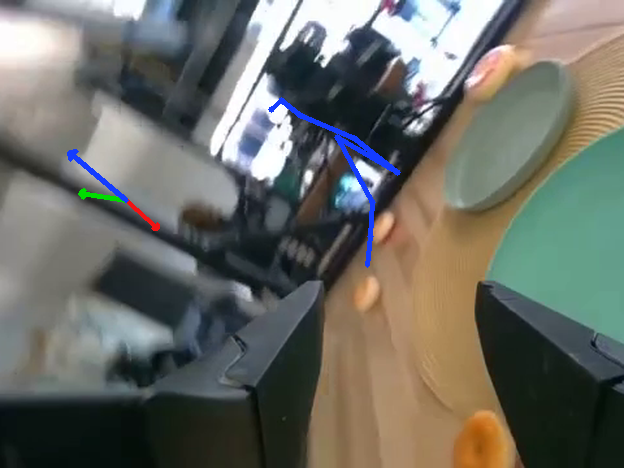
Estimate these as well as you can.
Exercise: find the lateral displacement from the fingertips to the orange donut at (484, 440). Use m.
Close to 0.06 m right.
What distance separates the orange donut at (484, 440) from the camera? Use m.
Looks like 0.26 m.
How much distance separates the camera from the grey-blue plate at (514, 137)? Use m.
It's roughly 0.46 m from the lens.
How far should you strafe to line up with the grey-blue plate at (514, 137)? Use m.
Maybe 0.15 m right.
